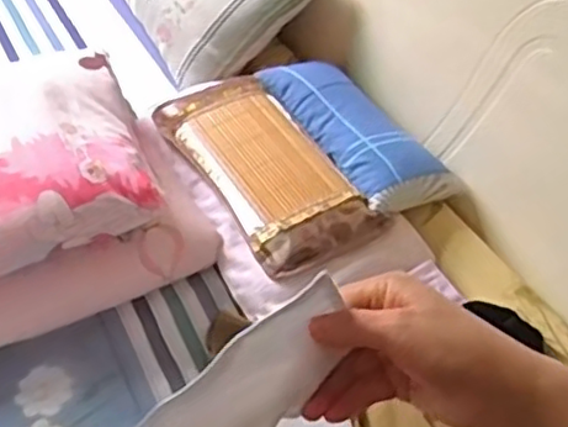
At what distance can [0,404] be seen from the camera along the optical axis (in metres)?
1.015

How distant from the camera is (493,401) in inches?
15.20

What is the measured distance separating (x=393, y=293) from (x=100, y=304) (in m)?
0.789

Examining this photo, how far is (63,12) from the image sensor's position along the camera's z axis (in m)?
1.665

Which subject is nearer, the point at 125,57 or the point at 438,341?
the point at 438,341

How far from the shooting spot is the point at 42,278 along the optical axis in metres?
1.084

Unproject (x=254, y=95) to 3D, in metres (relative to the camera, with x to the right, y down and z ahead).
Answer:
(-0.054, -0.214, 1.341)

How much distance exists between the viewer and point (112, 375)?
41.73 inches

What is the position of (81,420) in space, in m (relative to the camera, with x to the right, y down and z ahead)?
(-0.273, 0.277, 1.013)

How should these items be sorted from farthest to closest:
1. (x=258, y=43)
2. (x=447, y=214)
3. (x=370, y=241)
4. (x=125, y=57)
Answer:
1. (x=125, y=57)
2. (x=258, y=43)
3. (x=447, y=214)
4. (x=370, y=241)

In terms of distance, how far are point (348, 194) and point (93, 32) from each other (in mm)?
792

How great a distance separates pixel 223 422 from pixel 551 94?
89.3cm

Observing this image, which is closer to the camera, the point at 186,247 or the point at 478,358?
the point at 478,358

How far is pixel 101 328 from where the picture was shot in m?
1.114

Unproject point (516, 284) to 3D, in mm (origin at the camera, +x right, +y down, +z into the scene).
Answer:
(356, 106, 1202)

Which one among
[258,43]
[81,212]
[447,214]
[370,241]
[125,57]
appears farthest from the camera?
[125,57]

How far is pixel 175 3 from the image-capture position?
1.460 meters

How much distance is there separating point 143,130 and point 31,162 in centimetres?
30.6

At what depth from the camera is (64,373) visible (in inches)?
41.78

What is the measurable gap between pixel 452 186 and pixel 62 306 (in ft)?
2.086

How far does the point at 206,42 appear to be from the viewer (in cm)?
142.2

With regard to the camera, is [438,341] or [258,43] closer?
[438,341]

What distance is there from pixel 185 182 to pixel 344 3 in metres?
0.474
